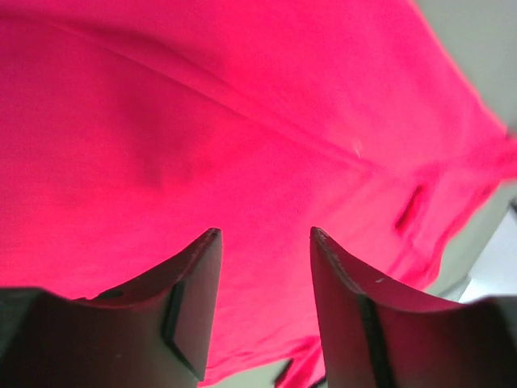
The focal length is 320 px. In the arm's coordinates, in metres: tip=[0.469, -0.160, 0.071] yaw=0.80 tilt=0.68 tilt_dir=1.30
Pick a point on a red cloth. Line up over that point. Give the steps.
Red cloth: at (262, 120)
Going straight down, the gripper lands at: (217, 192)
Gap right in the picture ≈ 0.030 m
Gap up in the picture ≈ 0.038 m
Picture right, in the arm's axes = (cos(yaw), sin(yaw)) = (cos(0.80), sin(0.80)) = (0.697, 0.717)
Picture up, in the arm's axes = (-sin(yaw), cos(yaw)) = (-0.717, 0.697)
Move = gap right * picture right + gap up * picture up = 0.030 * (0.697, 0.717) + 0.038 * (-0.717, 0.697) = (-0.006, 0.048) m
Target = tip + move = (0.469, -0.160) + (-0.006, 0.048) = (0.463, -0.112) m
Length of the move = sqrt((-0.006)^2 + 0.048^2) = 0.048 m
Lined up already (within 0.02 m)? 0.048 >= 0.02, so no
